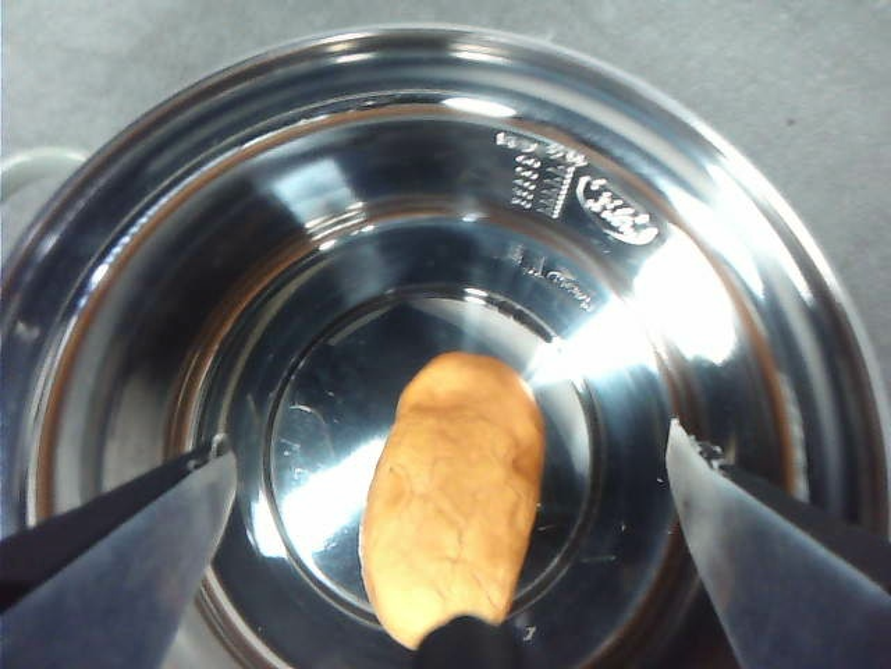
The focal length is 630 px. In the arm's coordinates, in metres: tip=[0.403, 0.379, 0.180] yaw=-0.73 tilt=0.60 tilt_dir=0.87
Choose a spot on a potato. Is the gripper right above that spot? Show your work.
Potato: at (453, 494)
Going straight down, the gripper lands at: (458, 460)
Gap right in the picture ~ -0.001 m
Gap up in the picture ~ -0.009 m
Picture right, in the arm's axes = (cos(yaw), sin(yaw)) = (cos(-0.73), sin(-0.73)) = (0.745, -0.667)
Picture up, in the arm's axes = (-sin(yaw), cos(yaw)) = (0.667, 0.745)
Move = gap right * picture right + gap up * picture up = -0.001 * (0.745, -0.667) + (-0.009) * (0.667, 0.745) = (-0.007, -0.006) m
Goal = tip + move = (0.403, 0.379) + (-0.007, -0.006) = (0.396, 0.373) m
Distance to move = sqrt((-0.007)**2 + (-0.006)**2) = 0.009 m
Lined up (within 0.02 m)? 0.009 < 0.02, so yes
